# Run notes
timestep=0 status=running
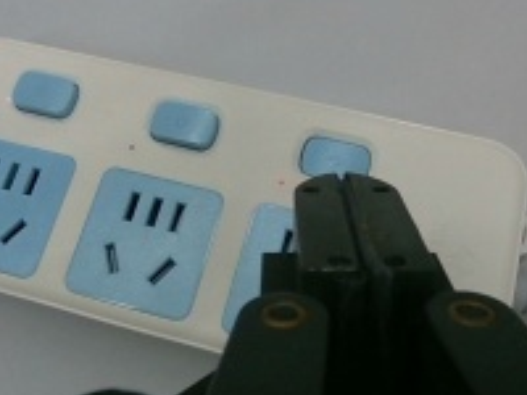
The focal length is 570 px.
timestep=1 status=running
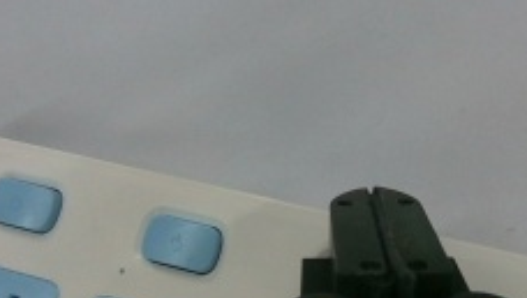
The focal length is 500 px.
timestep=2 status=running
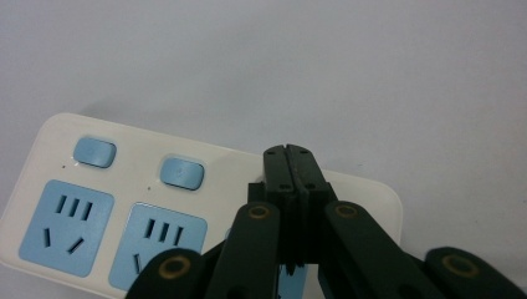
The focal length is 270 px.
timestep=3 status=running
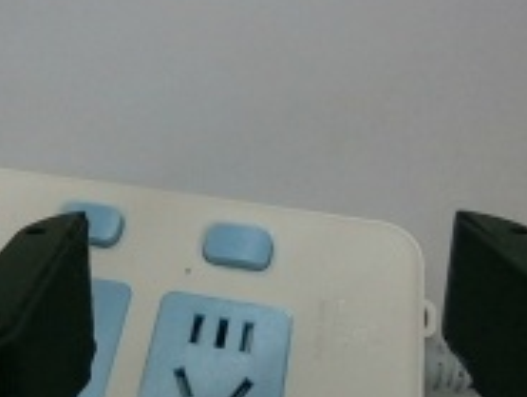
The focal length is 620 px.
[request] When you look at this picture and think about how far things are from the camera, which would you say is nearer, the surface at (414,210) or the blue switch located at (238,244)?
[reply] The blue switch located at (238,244).
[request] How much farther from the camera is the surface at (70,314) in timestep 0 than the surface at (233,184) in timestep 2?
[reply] 6.4 centimeters.
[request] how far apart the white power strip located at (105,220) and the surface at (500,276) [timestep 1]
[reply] Approximately 9.3 centimeters.
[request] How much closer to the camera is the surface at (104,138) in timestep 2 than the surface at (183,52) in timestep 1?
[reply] 5.0 centimeters.
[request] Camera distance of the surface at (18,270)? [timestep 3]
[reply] Approximately 8.0 centimeters.
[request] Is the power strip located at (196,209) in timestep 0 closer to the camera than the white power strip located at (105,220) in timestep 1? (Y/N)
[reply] N.
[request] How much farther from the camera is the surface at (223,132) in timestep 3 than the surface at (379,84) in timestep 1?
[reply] 7.5 centimeters.
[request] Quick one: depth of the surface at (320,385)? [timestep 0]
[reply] Approximately 6.0 centimeters.
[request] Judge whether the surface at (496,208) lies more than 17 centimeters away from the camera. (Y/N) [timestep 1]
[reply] N.
